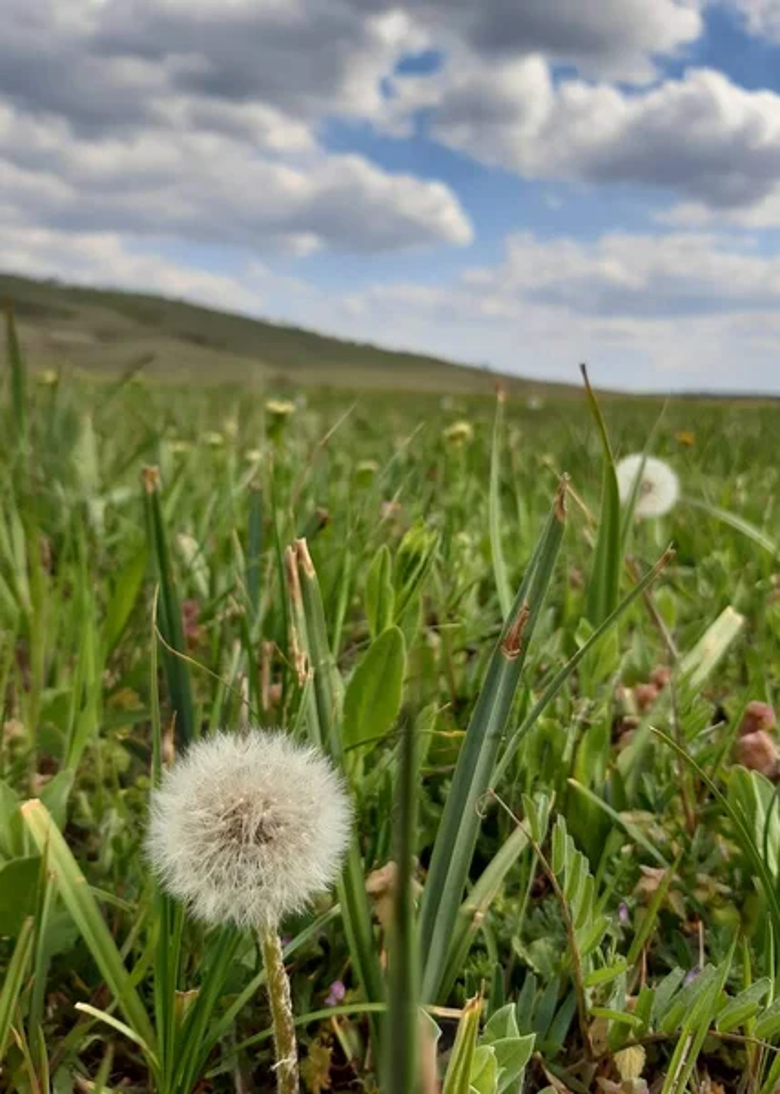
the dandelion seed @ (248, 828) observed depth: 32 centimeters
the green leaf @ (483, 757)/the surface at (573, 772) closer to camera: the green leaf @ (483, 757)
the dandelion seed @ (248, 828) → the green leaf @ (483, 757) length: 5 centimeters
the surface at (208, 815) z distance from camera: 32 centimeters
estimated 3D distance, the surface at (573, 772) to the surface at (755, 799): 6 centimeters
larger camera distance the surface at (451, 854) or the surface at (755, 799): the surface at (755, 799)
